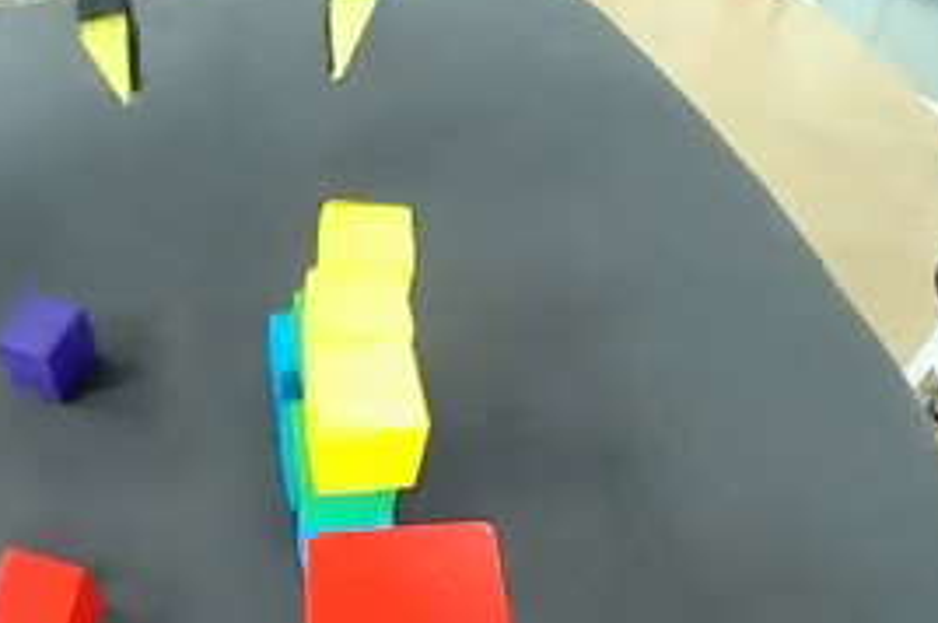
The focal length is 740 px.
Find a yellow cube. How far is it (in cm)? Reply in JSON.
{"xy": [365, 418], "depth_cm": 19.3}
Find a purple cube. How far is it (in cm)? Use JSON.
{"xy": [47, 348], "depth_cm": 26.5}
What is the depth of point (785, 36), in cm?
287.2
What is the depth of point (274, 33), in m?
0.507
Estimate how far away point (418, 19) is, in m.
0.553
